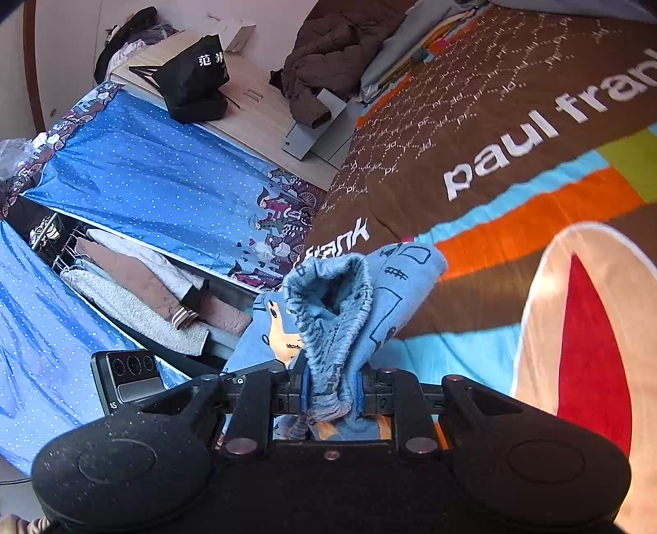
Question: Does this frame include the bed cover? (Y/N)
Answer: Y

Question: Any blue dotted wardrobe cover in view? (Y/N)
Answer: Y

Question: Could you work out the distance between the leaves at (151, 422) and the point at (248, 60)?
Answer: leaves not found

